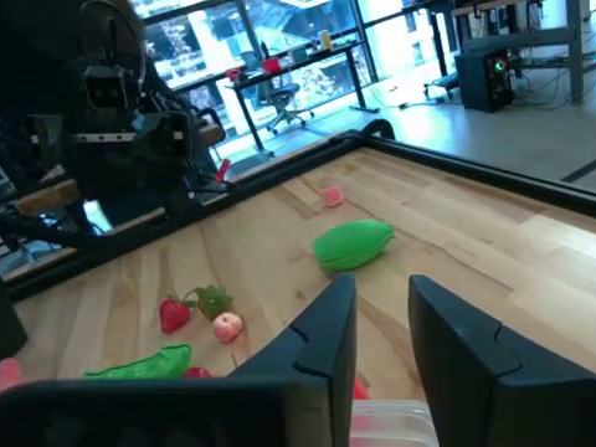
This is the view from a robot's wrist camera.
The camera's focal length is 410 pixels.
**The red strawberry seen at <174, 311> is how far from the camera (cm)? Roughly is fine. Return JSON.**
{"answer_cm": 45}

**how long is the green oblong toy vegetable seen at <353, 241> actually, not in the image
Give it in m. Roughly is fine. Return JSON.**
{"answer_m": 0.09}

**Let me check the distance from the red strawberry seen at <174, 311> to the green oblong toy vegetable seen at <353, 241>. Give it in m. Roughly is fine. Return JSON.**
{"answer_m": 0.21}

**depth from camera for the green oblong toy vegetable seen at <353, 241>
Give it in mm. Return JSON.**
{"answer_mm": 443}

